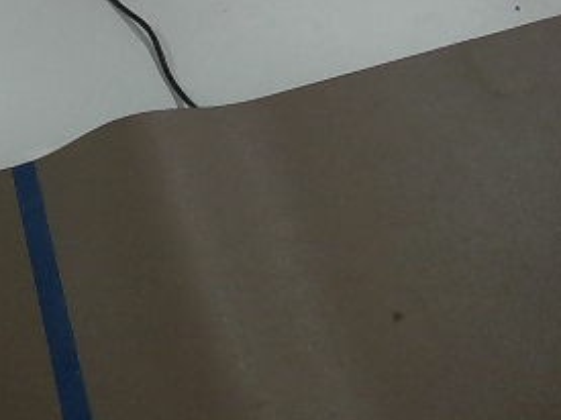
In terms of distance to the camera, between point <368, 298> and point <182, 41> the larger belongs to point <182, 41>.
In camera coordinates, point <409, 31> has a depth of 57.6 cm.
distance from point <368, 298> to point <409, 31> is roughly 26.6 cm
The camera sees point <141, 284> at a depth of 35.9 cm.
